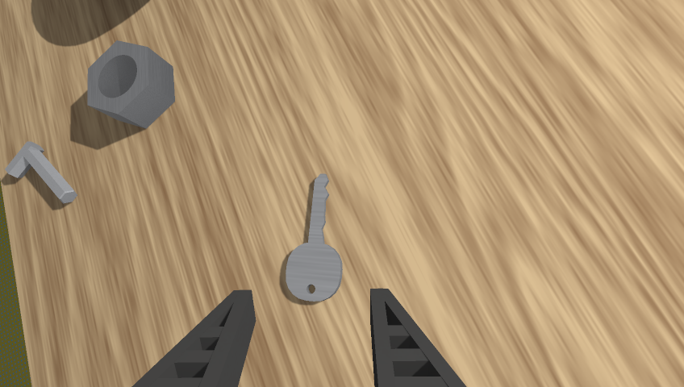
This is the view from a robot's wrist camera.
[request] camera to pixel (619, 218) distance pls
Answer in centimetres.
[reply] 15.6 cm
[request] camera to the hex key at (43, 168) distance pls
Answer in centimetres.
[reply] 23.2 cm
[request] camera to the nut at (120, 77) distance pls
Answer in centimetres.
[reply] 23.1 cm
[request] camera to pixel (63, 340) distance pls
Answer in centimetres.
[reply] 21.3 cm
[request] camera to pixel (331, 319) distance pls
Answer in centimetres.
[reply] 17.7 cm
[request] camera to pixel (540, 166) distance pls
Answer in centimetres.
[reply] 16.8 cm
